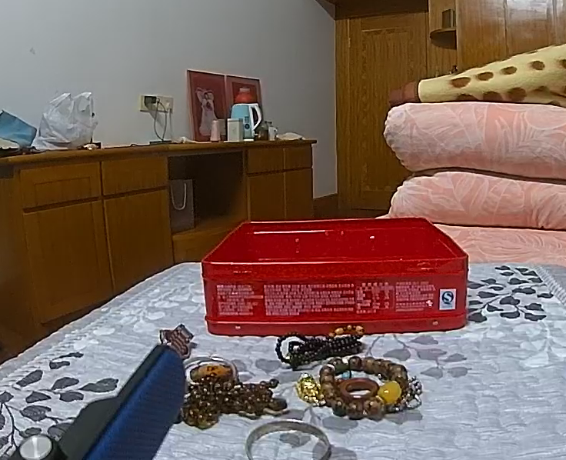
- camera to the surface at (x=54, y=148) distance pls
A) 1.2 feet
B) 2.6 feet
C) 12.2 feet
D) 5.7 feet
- D
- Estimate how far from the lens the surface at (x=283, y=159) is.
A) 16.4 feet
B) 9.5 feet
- B
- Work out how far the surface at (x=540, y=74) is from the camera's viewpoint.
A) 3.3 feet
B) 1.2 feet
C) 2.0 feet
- A
